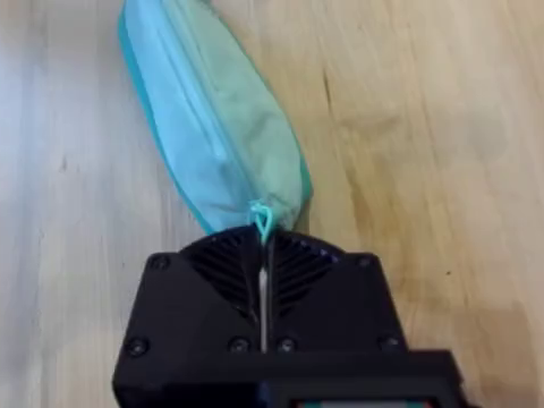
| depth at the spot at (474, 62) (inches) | 12.0 |
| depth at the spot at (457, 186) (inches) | 11.2 |
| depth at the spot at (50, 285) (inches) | 11.7 |
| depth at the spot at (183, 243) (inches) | 11.6 |
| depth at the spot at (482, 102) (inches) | 11.7 |
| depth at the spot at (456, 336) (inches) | 10.2 |
